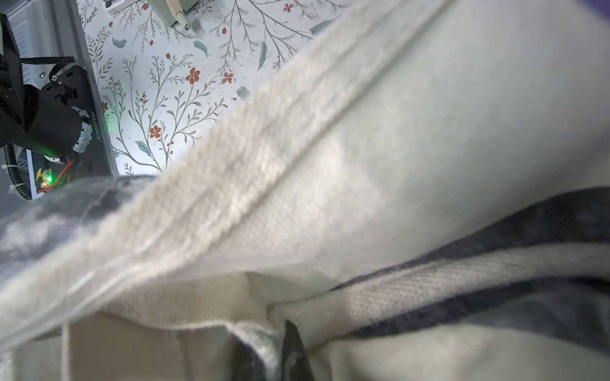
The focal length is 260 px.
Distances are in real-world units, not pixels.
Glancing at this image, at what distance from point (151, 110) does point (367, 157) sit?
0.323 metres

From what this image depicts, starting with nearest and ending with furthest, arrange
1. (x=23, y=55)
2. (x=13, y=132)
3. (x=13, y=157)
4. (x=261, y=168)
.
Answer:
1. (x=261, y=168)
2. (x=13, y=132)
3. (x=13, y=157)
4. (x=23, y=55)

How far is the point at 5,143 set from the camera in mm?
228

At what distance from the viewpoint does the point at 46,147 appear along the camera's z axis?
0.856 feet

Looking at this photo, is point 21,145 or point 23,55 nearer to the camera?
point 21,145

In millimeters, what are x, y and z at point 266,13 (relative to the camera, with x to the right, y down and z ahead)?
(-47, -196, 304)

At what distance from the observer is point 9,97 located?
20.9cm

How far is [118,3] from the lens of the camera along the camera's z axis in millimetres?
334

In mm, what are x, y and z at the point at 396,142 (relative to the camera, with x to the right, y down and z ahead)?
(19, -10, 57)

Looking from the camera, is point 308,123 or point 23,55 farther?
point 23,55

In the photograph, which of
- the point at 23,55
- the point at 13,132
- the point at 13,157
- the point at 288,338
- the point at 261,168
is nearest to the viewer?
the point at 261,168

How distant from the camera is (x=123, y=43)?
1.070 feet

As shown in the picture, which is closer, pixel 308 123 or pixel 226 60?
pixel 308 123

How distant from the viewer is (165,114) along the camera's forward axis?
291mm

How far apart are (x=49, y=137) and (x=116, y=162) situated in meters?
0.070

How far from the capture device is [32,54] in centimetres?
34.8

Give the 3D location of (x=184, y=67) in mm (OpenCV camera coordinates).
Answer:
(-149, -141, 303)

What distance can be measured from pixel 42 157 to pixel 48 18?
237mm

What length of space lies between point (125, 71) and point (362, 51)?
38.0cm

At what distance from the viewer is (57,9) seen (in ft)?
1.185

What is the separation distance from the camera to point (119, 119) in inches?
11.74

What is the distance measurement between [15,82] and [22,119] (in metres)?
0.035

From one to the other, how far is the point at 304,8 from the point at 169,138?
0.687 feet
